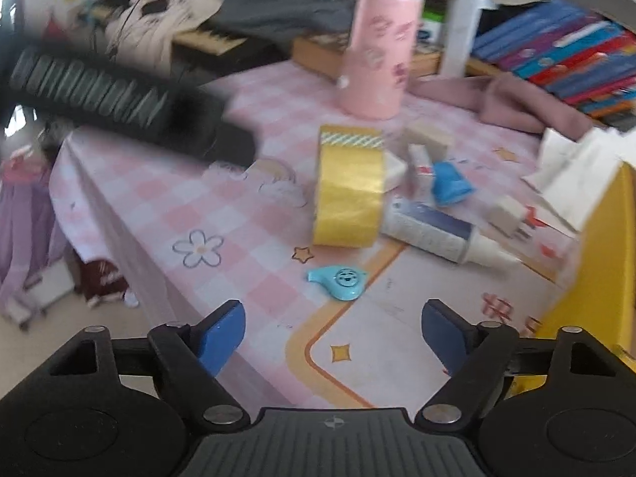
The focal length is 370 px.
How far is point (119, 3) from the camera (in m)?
0.728
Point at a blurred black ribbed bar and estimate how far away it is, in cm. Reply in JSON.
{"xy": [120, 100], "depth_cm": 7.9}
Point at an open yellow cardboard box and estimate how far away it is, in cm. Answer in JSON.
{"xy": [604, 255], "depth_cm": 18.3}
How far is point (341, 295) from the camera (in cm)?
24.8
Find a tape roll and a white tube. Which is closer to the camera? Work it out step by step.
Tape roll: at (349, 195), depth ≈ 24.0 cm
White tube: at (439, 232), depth ≈ 27.7 cm
Compare the depths: 24.0 < 27.7
Answer: tape roll
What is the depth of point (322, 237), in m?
0.256
